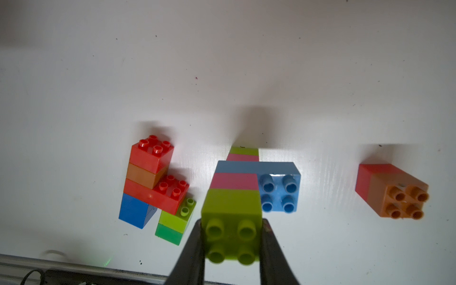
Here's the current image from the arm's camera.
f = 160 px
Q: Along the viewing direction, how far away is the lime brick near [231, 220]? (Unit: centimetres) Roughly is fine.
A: Roughly 8 centimetres from the viewpoint.
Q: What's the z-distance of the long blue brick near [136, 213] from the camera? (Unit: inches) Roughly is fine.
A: Estimated at 7 inches.
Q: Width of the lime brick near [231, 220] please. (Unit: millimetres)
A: I'd say 30 millimetres.
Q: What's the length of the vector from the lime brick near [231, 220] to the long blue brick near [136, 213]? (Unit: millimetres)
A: Straight line: 161 millimetres.
